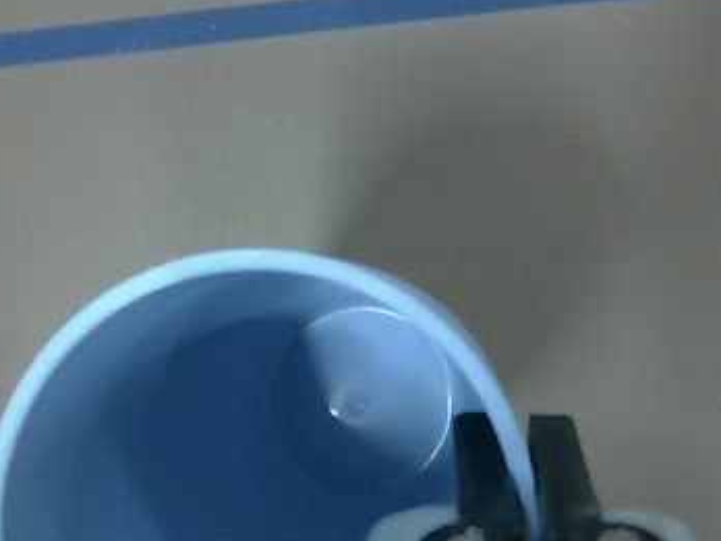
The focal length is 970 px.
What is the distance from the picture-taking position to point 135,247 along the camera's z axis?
0.939ft

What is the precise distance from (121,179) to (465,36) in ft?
0.350

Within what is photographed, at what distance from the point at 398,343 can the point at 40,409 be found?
0.104 m

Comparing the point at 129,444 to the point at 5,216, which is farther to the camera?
the point at 5,216

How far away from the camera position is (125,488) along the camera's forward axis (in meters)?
0.186

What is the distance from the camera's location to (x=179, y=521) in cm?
19.8

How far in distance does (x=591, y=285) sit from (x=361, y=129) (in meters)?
0.078

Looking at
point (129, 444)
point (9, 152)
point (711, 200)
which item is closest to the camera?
point (129, 444)

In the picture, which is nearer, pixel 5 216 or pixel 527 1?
pixel 527 1

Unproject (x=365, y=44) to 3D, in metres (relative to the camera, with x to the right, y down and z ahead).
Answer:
(0.002, -0.064, 0.273)

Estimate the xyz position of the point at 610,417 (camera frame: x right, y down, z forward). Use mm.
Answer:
(70, 42, 270)

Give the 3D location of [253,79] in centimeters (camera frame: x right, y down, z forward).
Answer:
(-3.0, -5.4, 27.8)

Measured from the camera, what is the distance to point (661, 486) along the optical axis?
0.269m

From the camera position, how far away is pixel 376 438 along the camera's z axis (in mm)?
248

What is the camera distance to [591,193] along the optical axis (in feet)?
0.875

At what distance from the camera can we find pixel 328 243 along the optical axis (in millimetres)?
278

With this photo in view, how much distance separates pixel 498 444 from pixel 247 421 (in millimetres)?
99

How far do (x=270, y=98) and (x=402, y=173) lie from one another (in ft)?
0.142

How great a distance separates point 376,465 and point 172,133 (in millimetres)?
111

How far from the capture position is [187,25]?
279 mm

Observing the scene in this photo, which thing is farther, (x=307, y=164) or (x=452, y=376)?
(x=307, y=164)

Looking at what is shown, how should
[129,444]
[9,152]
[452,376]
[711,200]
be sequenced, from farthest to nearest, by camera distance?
[9,152] → [711,200] → [452,376] → [129,444]

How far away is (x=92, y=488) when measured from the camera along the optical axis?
17.7cm
